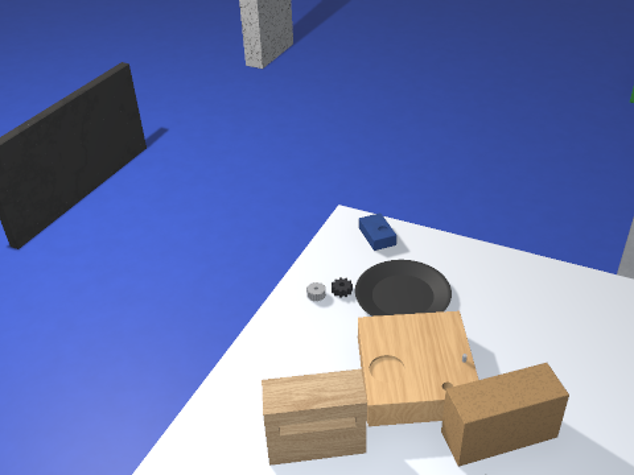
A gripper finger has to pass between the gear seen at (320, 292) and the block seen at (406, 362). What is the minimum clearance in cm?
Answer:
10.8
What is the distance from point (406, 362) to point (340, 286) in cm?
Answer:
22.9
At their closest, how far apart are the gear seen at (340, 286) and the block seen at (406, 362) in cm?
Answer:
9.9
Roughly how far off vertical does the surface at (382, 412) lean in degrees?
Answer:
0
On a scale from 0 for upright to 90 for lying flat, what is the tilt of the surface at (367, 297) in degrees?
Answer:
70
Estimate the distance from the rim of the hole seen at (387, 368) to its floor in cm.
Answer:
0.5
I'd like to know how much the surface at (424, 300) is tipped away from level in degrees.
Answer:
1
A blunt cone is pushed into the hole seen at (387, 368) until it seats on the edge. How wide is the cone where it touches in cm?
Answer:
5.3
